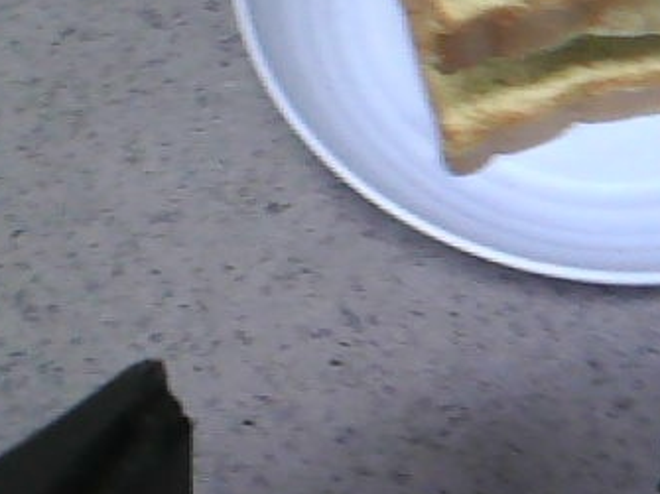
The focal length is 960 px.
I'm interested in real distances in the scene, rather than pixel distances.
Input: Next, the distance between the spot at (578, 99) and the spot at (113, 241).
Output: Approx. 14.1 centimetres
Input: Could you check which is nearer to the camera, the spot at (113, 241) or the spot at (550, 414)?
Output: The spot at (550, 414)
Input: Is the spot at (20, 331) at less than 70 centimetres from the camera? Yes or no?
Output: Yes
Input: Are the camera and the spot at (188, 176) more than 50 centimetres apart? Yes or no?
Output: No
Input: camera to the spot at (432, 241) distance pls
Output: Approx. 27.7 centimetres
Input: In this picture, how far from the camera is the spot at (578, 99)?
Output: Approx. 26.4 centimetres
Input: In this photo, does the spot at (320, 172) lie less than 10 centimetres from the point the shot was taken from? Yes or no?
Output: No
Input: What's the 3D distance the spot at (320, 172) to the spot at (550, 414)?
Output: Approx. 9.9 centimetres
